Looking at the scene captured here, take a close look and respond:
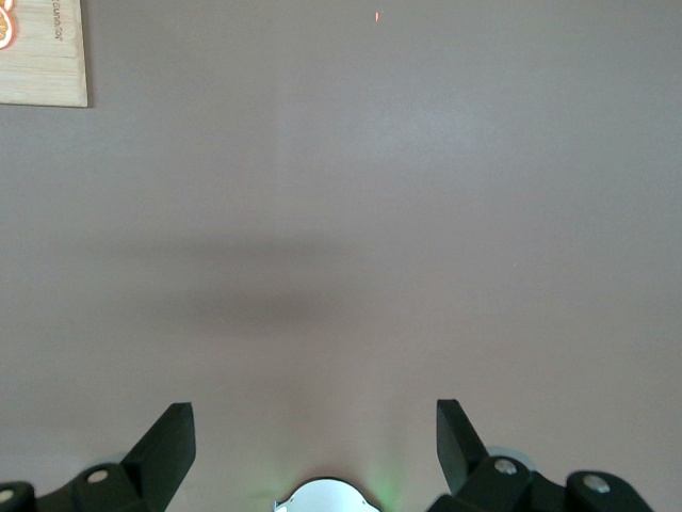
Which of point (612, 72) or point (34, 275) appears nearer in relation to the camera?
point (612, 72)

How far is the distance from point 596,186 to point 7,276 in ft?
3.083

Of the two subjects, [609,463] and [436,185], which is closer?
[436,185]

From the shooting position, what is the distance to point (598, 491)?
3.60 inches

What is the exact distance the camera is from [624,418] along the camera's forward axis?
0.692m

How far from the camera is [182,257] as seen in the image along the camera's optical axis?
65.4 centimetres

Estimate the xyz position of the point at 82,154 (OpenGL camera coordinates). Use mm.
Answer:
(-399, 158, -624)

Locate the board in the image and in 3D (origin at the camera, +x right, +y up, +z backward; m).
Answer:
(43, 54), at (-0.436, 0.294, -0.593)

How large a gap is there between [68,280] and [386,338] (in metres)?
0.526

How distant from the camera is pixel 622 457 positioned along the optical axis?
0.707 m

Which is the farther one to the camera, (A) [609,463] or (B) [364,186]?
(A) [609,463]

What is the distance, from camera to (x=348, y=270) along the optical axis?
65.2 centimetres

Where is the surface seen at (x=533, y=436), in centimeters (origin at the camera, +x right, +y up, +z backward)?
(32.6, -30.8, -70.3)

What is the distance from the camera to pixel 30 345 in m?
0.689

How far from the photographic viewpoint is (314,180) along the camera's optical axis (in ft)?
2.052

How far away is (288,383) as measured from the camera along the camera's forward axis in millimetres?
694

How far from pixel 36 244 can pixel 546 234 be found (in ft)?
2.639

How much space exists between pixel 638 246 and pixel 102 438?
37.45 inches
